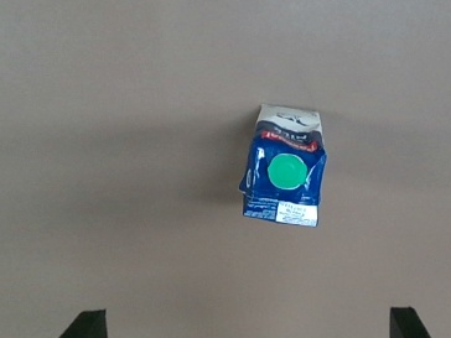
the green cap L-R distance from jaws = Right: 1.9 centimetres
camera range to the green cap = 42.8 centimetres
